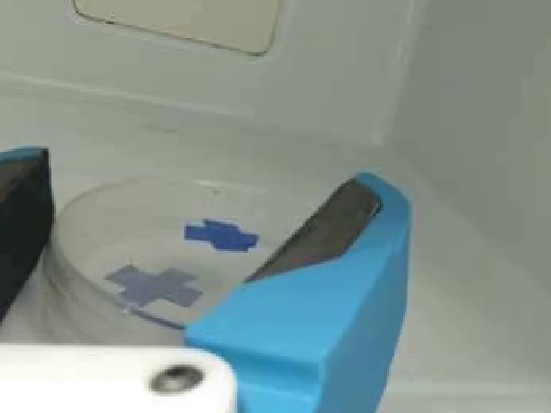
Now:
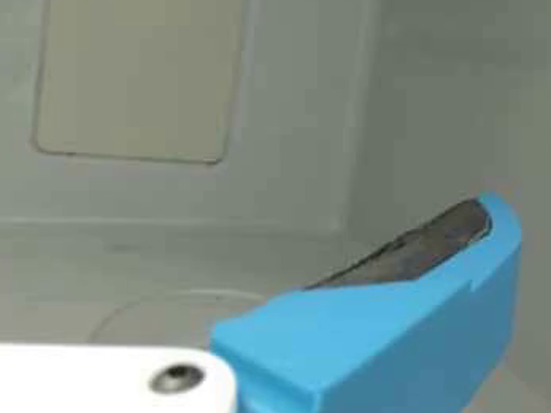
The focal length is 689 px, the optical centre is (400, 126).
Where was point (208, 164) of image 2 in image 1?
[252, 55]
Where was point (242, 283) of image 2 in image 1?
[275, 179]
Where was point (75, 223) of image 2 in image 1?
[109, 97]
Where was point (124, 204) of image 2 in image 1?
[162, 85]
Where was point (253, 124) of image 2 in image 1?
[303, 19]
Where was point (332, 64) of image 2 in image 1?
out of view
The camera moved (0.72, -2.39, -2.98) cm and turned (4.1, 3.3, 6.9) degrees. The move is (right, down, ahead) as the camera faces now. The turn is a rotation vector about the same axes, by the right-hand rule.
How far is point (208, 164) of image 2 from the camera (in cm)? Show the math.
In image 1: (252, 55)
Lens distortion: small
Corrected for the turn = (252, 55) rotated by (-4.1, -3.3, -6.9) degrees = (206, 125)
Disparity in y = 125 − 164 = -39 px
Pixels from centre = 125 − 126 = -1 px
Depth = (focal length × move down − pixels from centre × move ahead) ÷ disparity = (689 × (-2.39) − (-1) × (-2.98)) ÷ (-39) = (-1646.71 − 2.98) ÷ (-39) = -1649.69 ÷ (-39) = 42.3 cm
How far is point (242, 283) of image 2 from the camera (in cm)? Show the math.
In image 1: (275, 179)
Lens distortion: small
Corrected for the turn = (275, 179) rotated by (-4.1, -3.3, -6.9) degrees = (243, 247)
Disparity in y = 247 − 283 = -36 px
Pixels from centre = 247 − 126 = 121 px
Depth = (focal length × move down − pixels from centre × move ahead) ÷ disparity = (689 × (-2.39) − 121 × (-2.98)) ÷ (-36) = (-1646.71 − (-360.58)) ÷ (-36) = -1286.13 ÷ (-36) = 35.7 cm
